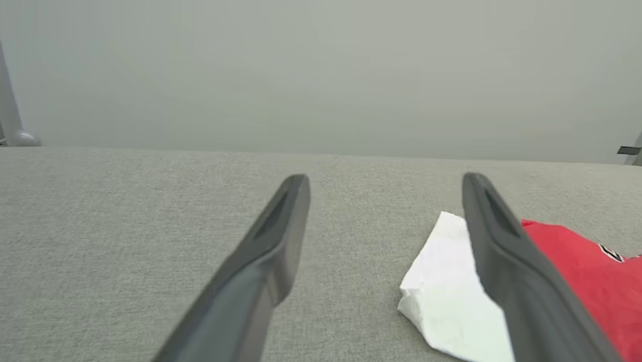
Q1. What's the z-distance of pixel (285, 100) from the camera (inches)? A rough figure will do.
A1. The distance between the lens and pixel (285, 100) is 26 inches.

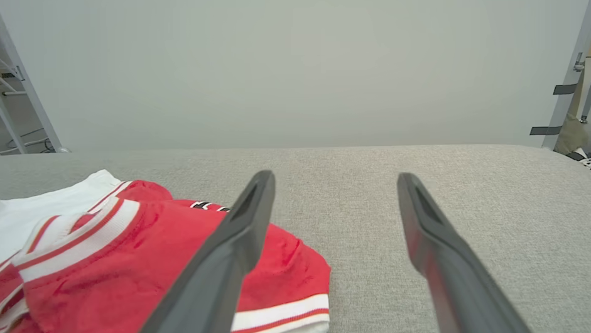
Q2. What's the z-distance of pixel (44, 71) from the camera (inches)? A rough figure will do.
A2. The distance between the lens and pixel (44, 71) is 28 inches.

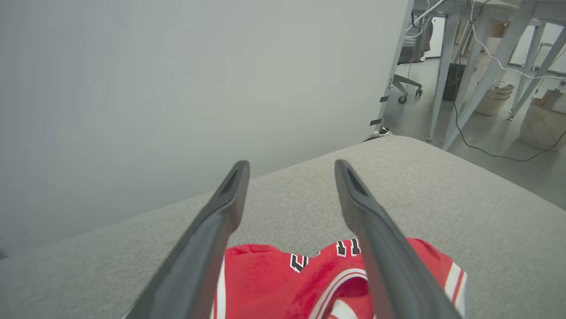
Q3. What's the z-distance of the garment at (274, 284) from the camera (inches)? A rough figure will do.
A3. The distance between the lens and the garment at (274, 284) is 9 inches.

